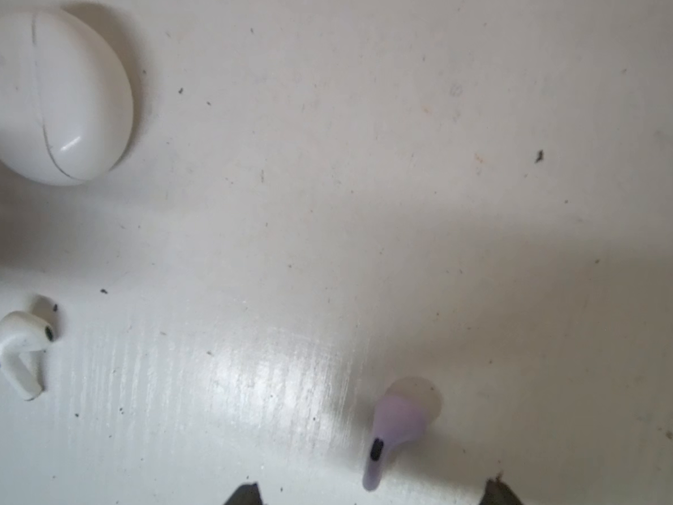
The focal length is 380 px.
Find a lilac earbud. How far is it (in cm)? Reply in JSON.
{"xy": [404, 413], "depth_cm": 12.3}
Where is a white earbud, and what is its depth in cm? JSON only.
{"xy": [24, 333], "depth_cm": 13.3}
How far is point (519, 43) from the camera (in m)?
0.11
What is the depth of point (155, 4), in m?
0.12
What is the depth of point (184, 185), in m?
0.13
